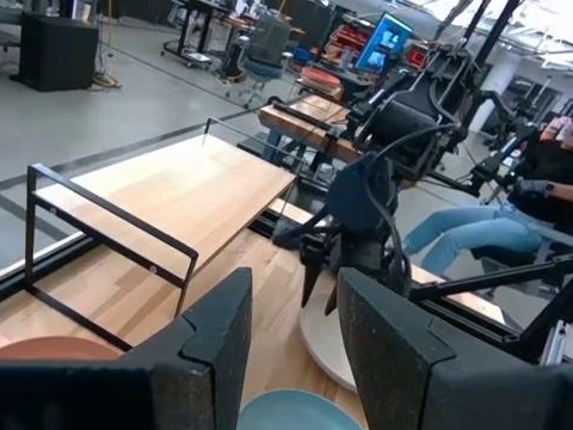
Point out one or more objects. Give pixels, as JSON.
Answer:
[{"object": "seated person", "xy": [549, 179]}]

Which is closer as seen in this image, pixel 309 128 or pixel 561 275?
pixel 561 275

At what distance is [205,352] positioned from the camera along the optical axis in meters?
0.059

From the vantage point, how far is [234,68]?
197.53 inches

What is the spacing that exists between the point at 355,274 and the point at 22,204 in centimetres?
226.3

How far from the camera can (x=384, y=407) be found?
0.250 feet

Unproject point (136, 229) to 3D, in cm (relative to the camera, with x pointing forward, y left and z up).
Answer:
(40.9, 16.3, -1.6)

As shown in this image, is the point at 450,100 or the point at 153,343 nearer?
the point at 153,343

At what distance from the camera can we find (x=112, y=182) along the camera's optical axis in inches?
18.81

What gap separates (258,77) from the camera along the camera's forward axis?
445.8 centimetres

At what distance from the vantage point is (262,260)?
720 mm

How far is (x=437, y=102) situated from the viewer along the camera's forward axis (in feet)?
1.584

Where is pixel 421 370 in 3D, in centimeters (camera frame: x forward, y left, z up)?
(6.3, -2.2, -2.5)

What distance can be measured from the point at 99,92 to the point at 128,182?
3.827 m

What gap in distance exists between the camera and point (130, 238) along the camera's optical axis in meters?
0.394

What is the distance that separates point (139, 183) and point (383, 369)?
0.479 metres

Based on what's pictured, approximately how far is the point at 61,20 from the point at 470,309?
3.729 m

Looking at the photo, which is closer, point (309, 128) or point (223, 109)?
point (309, 128)
